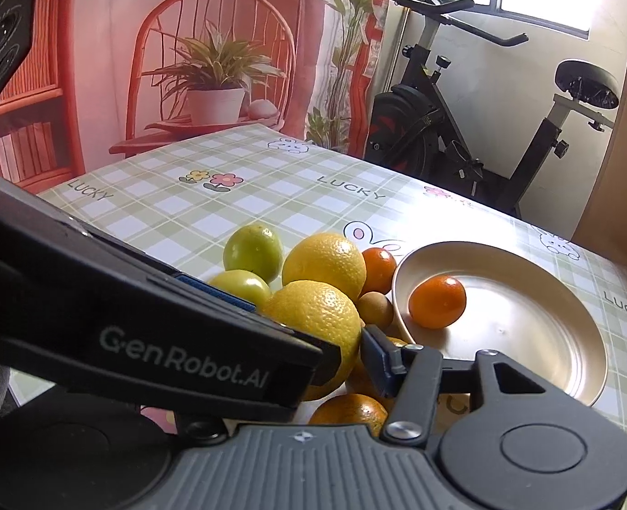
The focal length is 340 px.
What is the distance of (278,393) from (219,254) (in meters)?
0.212

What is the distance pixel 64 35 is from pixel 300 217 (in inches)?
21.65

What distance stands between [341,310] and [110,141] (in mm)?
649

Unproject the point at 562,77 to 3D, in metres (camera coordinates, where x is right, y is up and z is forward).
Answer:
(0.622, 0.431, 0.592)

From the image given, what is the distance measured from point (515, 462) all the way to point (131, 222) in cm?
34.2

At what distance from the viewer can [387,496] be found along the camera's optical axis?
1.57 inches

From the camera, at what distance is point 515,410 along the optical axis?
0.057 m

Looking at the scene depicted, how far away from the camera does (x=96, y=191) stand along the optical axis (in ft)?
1.142

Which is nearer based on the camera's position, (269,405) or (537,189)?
(269,405)

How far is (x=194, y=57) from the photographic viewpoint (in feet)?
1.941

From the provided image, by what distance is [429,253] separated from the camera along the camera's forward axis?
0.279 m

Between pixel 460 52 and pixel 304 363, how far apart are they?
4.935 feet

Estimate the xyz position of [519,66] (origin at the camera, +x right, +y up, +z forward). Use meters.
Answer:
(0.780, 0.699, 0.964)

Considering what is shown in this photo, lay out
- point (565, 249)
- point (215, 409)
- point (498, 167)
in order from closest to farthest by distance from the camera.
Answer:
point (215, 409) < point (565, 249) < point (498, 167)

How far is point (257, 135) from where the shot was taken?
22.92 inches

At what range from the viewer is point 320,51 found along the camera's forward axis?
0.810 metres

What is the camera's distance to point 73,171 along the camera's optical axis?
532mm

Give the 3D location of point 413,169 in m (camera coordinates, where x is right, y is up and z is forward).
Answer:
(0.372, 0.314, 1.201)

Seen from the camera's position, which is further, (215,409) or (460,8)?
(460,8)

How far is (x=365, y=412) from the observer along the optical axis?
11.9 centimetres

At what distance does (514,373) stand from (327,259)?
146 mm

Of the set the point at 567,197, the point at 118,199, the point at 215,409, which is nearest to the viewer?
the point at 215,409
